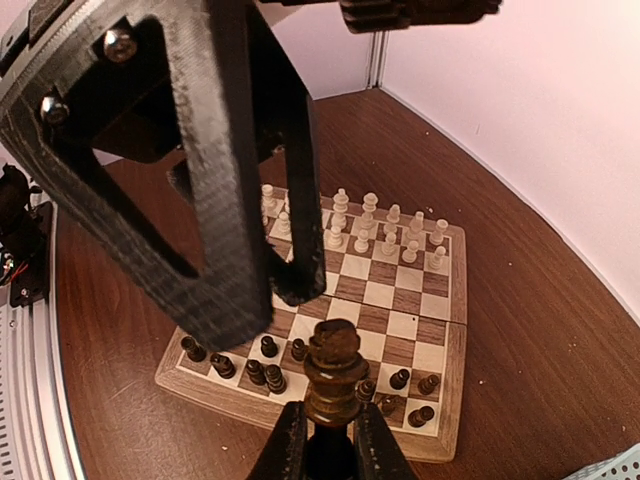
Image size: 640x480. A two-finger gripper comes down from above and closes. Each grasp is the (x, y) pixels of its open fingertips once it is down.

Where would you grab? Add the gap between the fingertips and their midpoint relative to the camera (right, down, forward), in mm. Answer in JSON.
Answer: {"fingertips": [[254, 376], [299, 383]], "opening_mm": 40, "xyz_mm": [-43, 127, 282]}

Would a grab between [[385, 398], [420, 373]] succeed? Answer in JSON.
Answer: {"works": false, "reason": "blocked"}

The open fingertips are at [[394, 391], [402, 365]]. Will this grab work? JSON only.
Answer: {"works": true}

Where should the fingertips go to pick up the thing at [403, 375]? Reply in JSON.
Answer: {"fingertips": [[381, 392], [416, 368]]}

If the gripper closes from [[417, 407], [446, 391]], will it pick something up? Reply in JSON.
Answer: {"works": false, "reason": "slips"}

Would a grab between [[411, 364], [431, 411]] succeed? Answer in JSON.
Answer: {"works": false, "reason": "blocked"}

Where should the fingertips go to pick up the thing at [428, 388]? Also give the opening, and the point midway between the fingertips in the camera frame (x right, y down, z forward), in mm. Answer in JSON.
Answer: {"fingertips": [[419, 372], [433, 399]], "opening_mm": 29, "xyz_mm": [93, 136, 282]}

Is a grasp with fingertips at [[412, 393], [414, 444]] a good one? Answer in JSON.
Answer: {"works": true}

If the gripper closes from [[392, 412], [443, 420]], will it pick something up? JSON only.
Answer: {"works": true}

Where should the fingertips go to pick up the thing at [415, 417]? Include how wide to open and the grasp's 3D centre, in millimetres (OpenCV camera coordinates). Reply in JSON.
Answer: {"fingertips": [[408, 402], [428, 435]], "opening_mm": 36, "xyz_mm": [82, 159, 261]}

